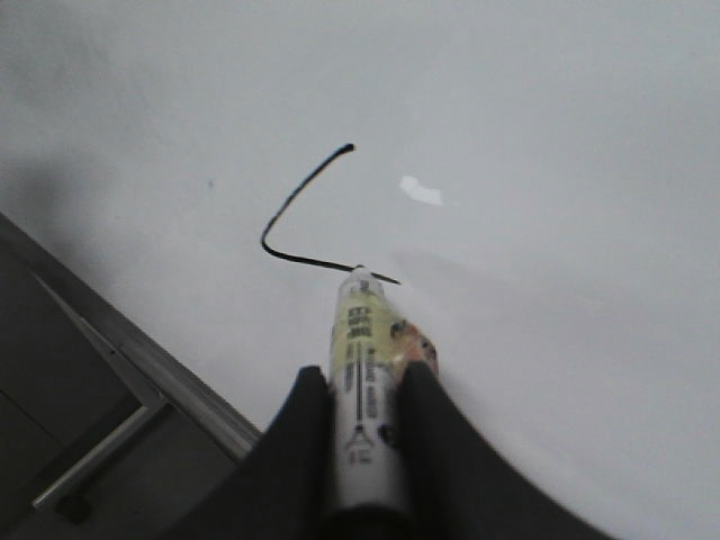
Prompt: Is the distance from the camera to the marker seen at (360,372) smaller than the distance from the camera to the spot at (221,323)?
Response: yes

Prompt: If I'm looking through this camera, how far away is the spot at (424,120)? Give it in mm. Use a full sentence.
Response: In this image, the depth of the spot at (424,120) is roughly 212 mm.

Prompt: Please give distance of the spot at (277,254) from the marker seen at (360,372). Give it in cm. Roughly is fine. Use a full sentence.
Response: A straight line from the spot at (277,254) to the marker seen at (360,372) would be 17 cm long.

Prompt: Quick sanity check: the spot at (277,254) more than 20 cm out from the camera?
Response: yes

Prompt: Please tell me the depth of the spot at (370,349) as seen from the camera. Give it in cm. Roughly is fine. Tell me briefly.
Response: The depth of the spot at (370,349) is 11 cm.

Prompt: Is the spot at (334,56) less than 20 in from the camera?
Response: yes

